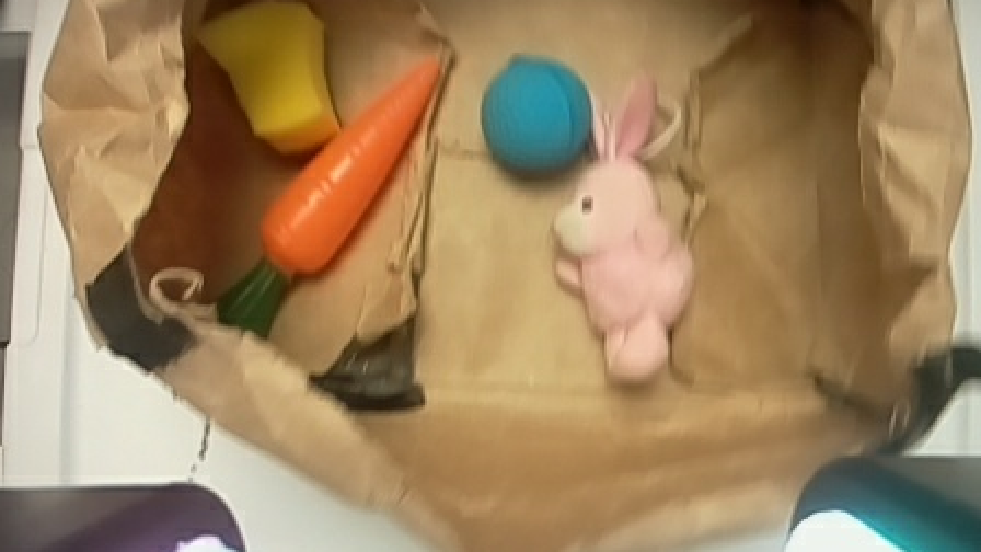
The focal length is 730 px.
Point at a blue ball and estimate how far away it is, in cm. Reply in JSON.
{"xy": [533, 110], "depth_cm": 25.2}
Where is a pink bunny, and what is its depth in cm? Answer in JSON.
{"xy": [622, 259], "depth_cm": 25.3}
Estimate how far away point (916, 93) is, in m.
0.18
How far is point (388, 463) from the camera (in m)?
0.16
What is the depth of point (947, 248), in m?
0.18
